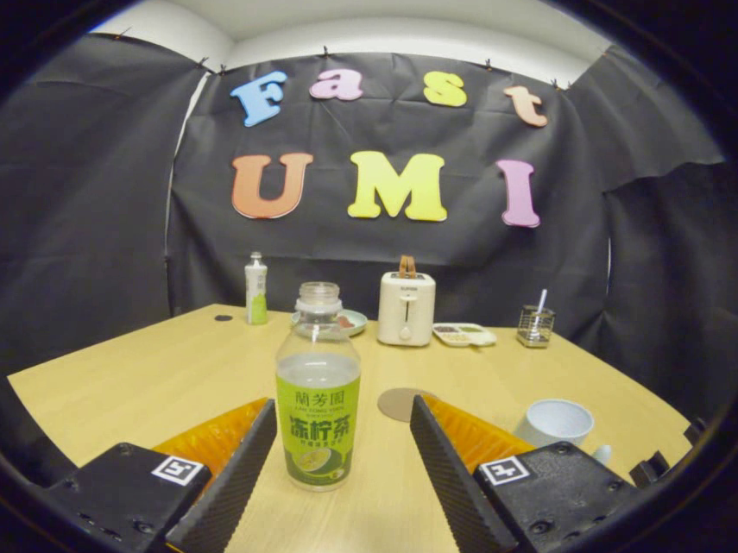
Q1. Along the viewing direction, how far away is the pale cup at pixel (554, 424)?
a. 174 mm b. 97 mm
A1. a

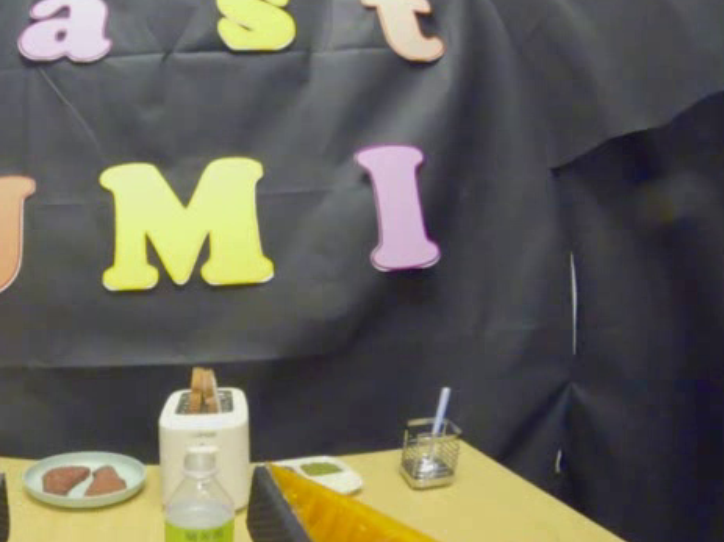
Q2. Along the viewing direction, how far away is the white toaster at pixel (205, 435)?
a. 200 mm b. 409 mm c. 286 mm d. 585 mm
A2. d

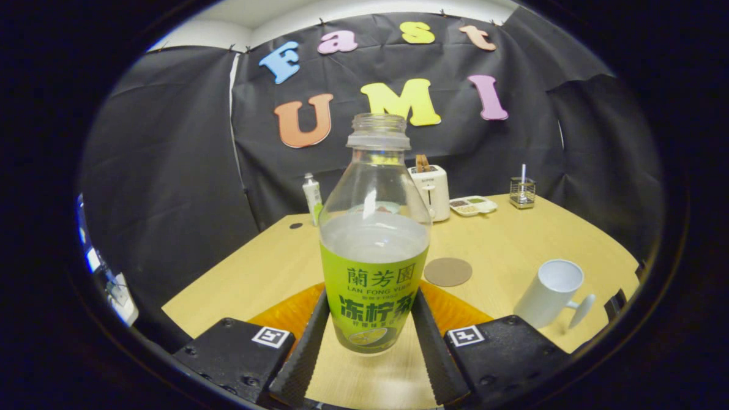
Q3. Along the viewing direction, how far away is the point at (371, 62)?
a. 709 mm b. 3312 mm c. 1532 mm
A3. a

